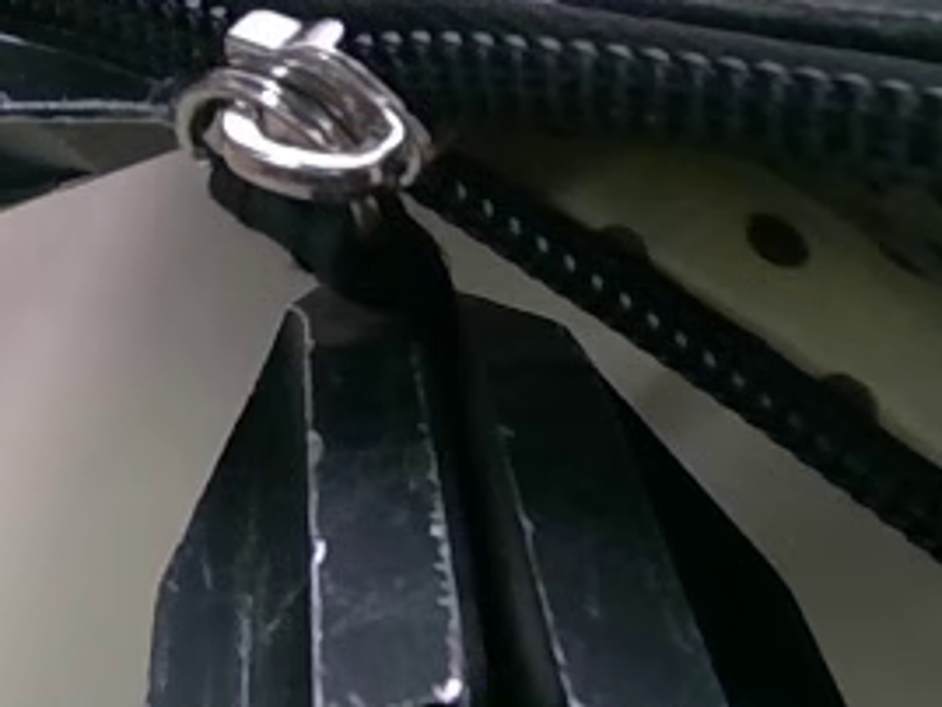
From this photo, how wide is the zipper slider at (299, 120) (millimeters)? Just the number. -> 12
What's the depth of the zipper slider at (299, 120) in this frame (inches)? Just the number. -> 2.9
